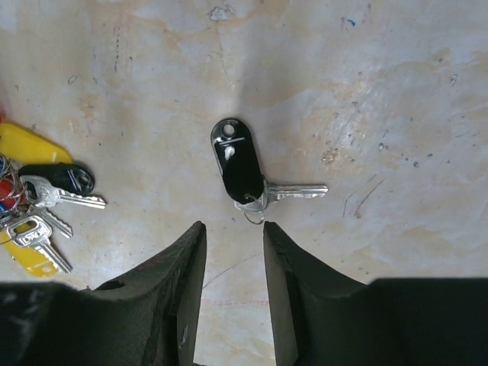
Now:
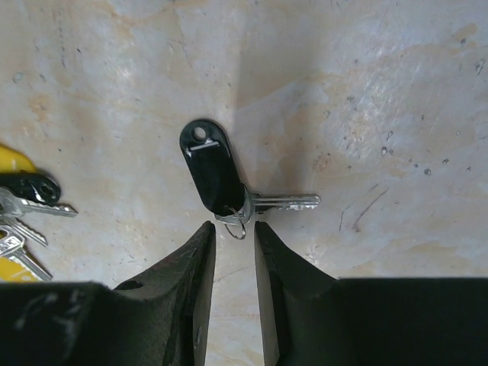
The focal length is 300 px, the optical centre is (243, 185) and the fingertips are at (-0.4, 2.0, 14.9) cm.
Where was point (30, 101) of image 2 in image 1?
[80, 100]
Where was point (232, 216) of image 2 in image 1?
[251, 204]
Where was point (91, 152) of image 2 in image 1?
[129, 146]
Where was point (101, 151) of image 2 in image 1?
[137, 145]
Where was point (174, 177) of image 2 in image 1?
[202, 169]
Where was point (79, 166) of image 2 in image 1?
[116, 159]
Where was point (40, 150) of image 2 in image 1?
[82, 144]
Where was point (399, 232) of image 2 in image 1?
[394, 218]
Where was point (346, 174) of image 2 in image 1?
[350, 167]
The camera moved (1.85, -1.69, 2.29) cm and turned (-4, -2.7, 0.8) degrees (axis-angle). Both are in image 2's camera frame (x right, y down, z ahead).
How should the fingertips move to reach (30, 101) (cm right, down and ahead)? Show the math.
Match in image 1: (80, 100)
Lens distortion: small
With the camera's turn undone = (80, 100) rotated by (4, 2.7, -0.8) degrees = (93, 81)
Parallax in x = 93 − 30 = 63 px
Pixels from centre = 93 − 243 = -150 px
Depth = (focal length × move right − pixels from centre × move ahead) ÷ parallax = (300 × 1.85 − (-150) × 2.29) ÷ 63 = (555 − (-343.5)) ÷ 63 = 898.5 ÷ 63 = 14.3 cm
Right of the camera ≈ -10.3 cm
Down from the camera ≈ -4.1 cm
From the fingertips = (right, down, depth) − fingertips = (-10.3, -4.1, 14.3) − (-0.4, 2.0, 14.9) = (-9.9, -6.1, -0.6) cm
Between the fingers? no
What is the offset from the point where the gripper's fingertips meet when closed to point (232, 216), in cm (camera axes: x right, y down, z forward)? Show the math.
Match in image 1: (251, 204)
Lens distortion: small
With the camera's turn undone = (251, 204) rotated by (4, 2.7, -0.8) degrees = (265, 183)
Parallax in x = 265 − 232 = 33 px
Pixels from centre = 265 − 243 = 22 px
Depth = (focal length × move right − pixels from centre × move ahead) ÷ parallax = (300 × 1.85 − 22 × 2.29) ÷ 33 = (555 − 50.38) ÷ 33 = 504.62 ÷ 33 = 15.3 cm
Right of the camera = (x − centre x) × depth ÷ focal length = (232 − 243) × 15.3 ÷ 300 = -0.6 cm
Down from the camera = (y − centre y) × depth ÷ focal length = (216 − 185) × 15.3 ÷ 300 = 1.6 cm
From the fingertips = (right, down, depth) − fingertips = (-0.6, 1.6, 15.3) − (-0.4, 2.0, 14.9) = (-0.2, -0.4, 0.4) cm
Between the fingers? maybe
